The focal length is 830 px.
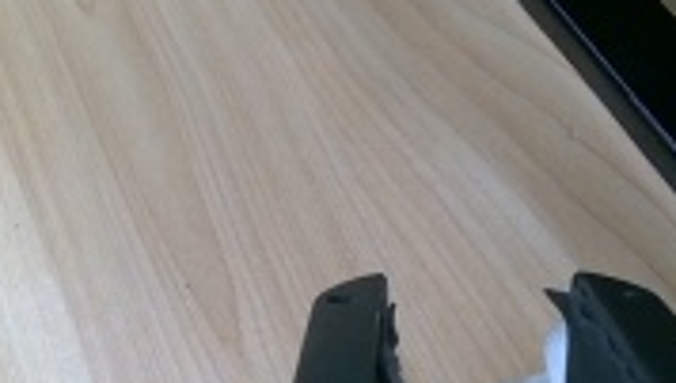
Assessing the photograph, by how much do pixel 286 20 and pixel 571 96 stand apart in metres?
0.10

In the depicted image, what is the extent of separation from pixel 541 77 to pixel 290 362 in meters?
0.11

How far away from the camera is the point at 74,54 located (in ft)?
0.95

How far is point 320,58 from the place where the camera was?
270mm

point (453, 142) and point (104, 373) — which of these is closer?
point (104, 373)

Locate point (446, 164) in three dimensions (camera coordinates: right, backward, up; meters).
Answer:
(0.032, -0.240, 0.007)

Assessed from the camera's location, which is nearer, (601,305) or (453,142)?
(601,305)

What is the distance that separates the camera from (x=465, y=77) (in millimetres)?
256

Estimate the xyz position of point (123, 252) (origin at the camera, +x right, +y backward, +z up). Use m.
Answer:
(-0.062, -0.244, -0.018)

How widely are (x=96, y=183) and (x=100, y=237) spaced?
1.9cm

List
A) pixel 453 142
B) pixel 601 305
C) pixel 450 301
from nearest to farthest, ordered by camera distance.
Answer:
pixel 601 305 < pixel 450 301 < pixel 453 142

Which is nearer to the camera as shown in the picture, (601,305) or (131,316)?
(601,305)

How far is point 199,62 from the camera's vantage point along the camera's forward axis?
10.96 inches

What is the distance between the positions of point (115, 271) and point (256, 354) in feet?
0.17

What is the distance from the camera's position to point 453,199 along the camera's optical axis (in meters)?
0.23

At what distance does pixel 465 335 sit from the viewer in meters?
0.21

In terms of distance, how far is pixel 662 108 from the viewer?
0.740ft

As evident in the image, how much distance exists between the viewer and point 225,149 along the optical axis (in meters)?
0.26

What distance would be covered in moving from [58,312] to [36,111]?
0.07m

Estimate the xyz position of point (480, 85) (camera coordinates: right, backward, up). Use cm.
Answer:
(4.4, -25.3, 3.2)

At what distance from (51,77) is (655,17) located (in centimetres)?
19.3

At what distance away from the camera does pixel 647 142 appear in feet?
0.74

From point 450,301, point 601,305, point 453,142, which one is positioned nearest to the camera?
point 601,305
